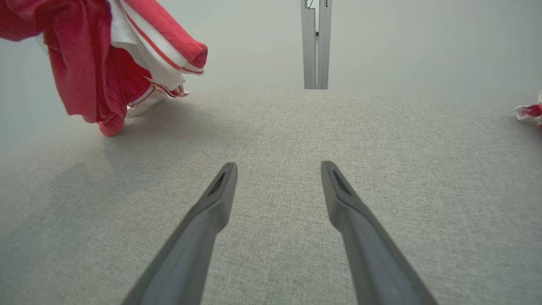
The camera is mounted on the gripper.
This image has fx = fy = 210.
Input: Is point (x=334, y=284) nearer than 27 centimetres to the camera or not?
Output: yep
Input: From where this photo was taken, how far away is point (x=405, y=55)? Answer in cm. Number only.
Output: 54.0
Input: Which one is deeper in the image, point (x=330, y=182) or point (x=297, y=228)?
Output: point (x=297, y=228)
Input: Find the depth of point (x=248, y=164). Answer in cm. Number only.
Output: 21.7
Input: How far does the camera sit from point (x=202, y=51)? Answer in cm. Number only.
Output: 18.0
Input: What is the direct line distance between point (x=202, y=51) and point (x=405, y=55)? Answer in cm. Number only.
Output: 57.3
